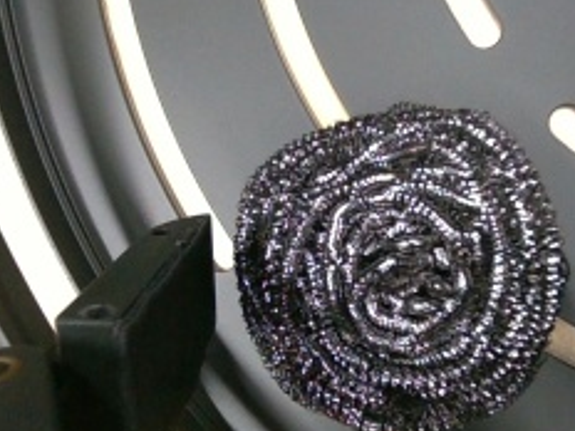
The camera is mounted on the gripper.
For this photo, is the steel scourer near (397, 266) or the point at (519, 125) closer to the camera? Tell me briefly. -> The steel scourer near (397, 266) is closer.
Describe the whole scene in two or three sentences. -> A shiny, coiled metal scourer rests on a dark grey surface with long, rounded slots that show a pale colour through them. A black gripper part reaches in from the lower left. The curved, dark rim of the surface runs along the left side.
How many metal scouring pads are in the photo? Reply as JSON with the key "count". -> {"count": 1}
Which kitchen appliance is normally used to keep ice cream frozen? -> A freezer
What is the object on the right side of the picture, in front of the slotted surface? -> It is a round, coiled metal scouring pad.
